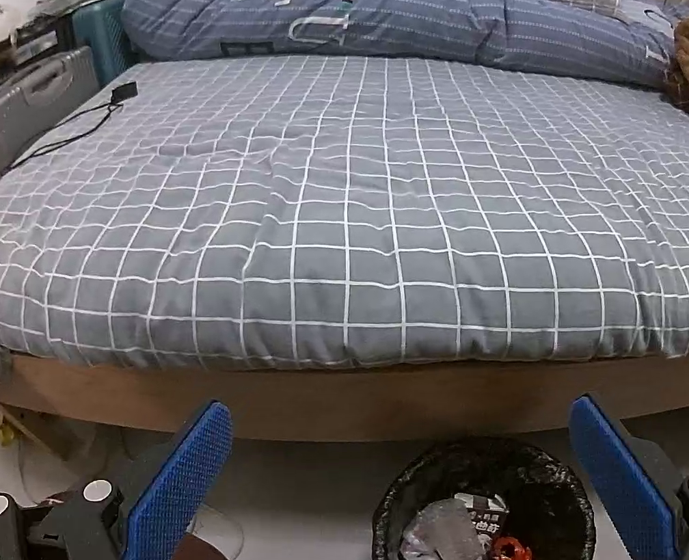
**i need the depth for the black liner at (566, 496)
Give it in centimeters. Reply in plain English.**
The estimated depth of the black liner at (566, 496) from the camera is 44.4 centimeters.

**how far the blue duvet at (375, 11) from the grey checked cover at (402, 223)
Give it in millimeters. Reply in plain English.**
The actual distance between the blue duvet at (375, 11) and the grey checked cover at (402, 223) is close to 756 millimeters.

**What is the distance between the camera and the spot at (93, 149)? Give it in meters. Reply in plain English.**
From where the picture was taken, the spot at (93, 149) is about 0.605 meters away.

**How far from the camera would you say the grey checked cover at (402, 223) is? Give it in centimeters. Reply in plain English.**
The grey checked cover at (402, 223) appears at a camera distance of 41.6 centimeters.

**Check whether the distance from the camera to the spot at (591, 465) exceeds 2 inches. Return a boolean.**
True

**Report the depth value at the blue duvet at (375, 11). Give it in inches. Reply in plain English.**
The camera sees the blue duvet at (375, 11) at a depth of 34.5 inches.

